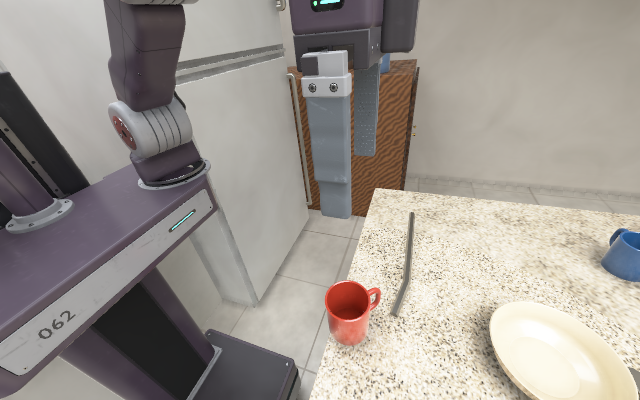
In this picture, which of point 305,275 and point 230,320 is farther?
point 305,275

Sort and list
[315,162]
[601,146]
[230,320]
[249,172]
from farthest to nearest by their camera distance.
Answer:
[601,146]
[230,320]
[249,172]
[315,162]

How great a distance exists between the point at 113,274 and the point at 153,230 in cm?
8.0

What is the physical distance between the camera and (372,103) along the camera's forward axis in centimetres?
25.8

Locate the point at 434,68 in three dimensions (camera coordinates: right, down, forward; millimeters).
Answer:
(884, -1016, 1895)

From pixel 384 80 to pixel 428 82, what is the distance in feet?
2.586

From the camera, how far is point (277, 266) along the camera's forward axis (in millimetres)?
1594

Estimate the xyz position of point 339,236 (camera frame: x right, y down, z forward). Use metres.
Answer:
(0.148, 0.276, 1.858)

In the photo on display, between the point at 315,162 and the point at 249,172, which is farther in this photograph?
the point at 249,172

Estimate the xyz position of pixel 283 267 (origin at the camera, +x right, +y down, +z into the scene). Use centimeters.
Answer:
(-24.7, 45.7, 166.0)

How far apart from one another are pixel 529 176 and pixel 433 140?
84.9 centimetres

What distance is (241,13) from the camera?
1.006 metres

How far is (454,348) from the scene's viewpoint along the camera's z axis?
463 millimetres

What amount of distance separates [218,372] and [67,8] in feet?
4.224

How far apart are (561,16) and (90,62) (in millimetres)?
2462

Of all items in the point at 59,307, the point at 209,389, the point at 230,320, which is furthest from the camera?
the point at 230,320

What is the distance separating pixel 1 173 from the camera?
37.0 centimetres

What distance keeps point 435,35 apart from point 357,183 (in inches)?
47.54

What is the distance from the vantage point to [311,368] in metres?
1.149

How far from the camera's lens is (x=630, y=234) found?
0.548 m

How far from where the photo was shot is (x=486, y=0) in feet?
5.238

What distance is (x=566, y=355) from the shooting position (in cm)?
43.0

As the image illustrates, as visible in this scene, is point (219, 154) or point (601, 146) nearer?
point (219, 154)
